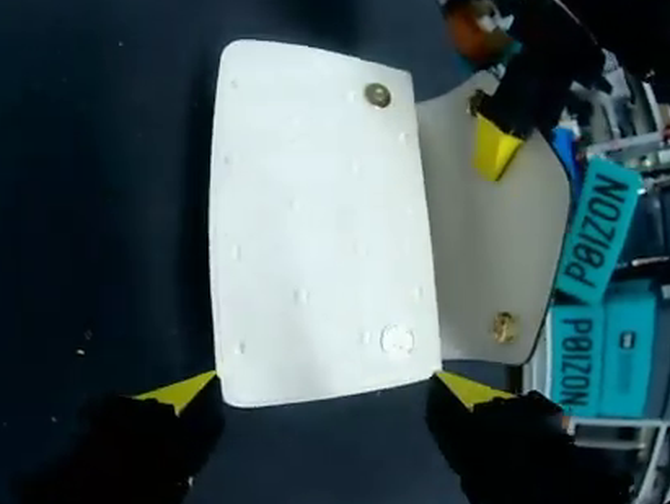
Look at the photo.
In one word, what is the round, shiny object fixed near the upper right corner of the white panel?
Snap
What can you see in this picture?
A white case-like item with its flap open and metal snaps on it lies on a dark surface, with yellow-tipped grippers around it and teal items marked POIZON at the right.
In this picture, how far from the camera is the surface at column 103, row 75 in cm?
roughly 15.9 centimetres
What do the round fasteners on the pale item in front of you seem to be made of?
Brass-coloured metal
